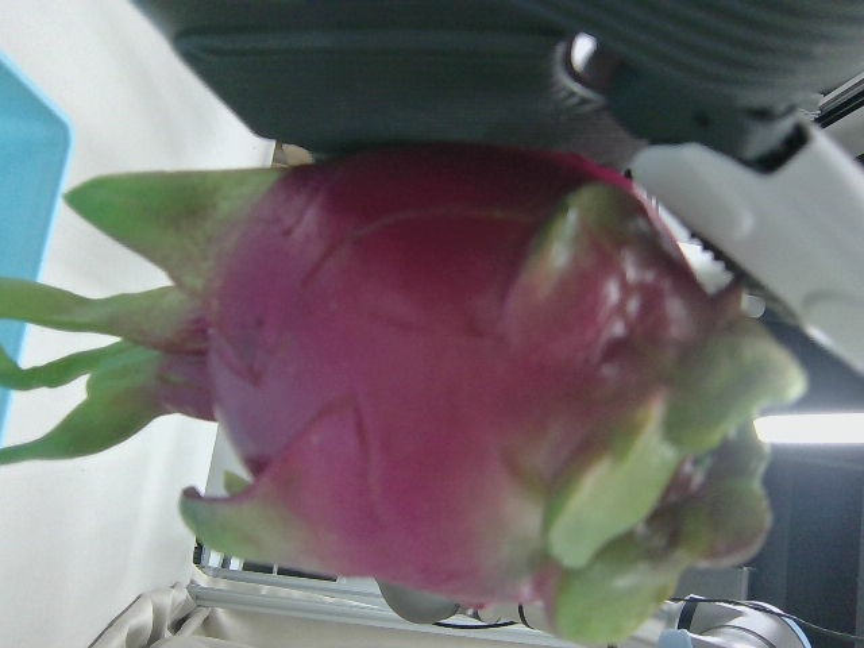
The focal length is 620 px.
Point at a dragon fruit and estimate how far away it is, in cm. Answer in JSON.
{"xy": [478, 385], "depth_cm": 9.5}
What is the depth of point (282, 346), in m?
0.106
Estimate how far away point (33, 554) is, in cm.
60.0
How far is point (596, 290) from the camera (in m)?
0.091
